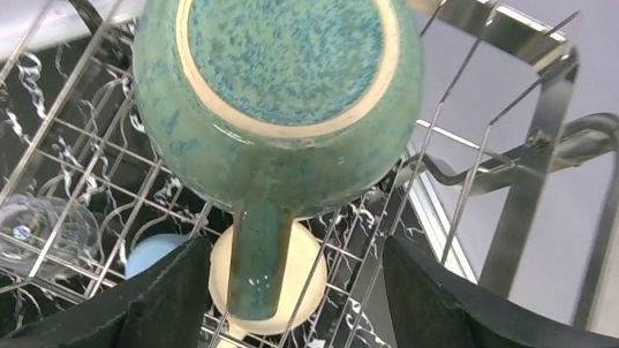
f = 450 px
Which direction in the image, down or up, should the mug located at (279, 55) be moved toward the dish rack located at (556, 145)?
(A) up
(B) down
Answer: B
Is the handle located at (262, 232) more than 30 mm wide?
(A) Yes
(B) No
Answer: B
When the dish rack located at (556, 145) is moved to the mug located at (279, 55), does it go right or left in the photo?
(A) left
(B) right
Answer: A
